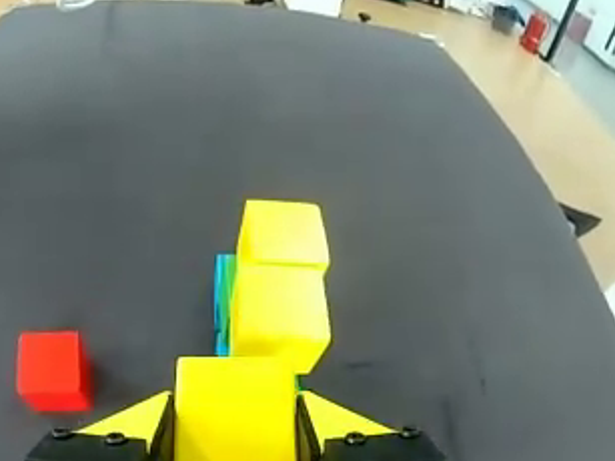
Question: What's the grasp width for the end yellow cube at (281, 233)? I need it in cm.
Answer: 3.1 centimetres

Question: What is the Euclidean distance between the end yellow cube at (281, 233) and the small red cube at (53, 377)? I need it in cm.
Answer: 11.7 centimetres

